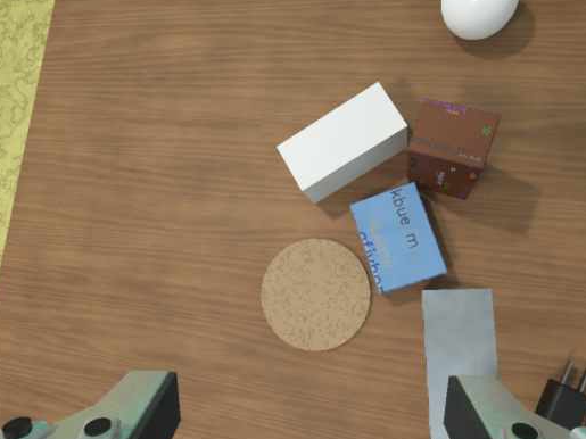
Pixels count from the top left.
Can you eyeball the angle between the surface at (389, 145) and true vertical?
Around 0 deg.
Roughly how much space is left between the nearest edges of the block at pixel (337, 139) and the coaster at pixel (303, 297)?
Around 3.2 cm.
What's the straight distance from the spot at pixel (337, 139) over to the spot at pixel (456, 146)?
Around 9.9 cm.
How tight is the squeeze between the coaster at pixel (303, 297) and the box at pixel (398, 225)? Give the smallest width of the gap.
Around 0.6 cm.
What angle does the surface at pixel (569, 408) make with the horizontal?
Around 0 deg.
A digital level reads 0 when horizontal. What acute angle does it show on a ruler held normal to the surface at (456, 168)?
Around 1 deg.
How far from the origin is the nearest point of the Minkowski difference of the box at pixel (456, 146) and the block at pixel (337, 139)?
Around 1.1 cm.
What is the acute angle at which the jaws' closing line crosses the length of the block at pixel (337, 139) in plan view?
Around 30 deg.
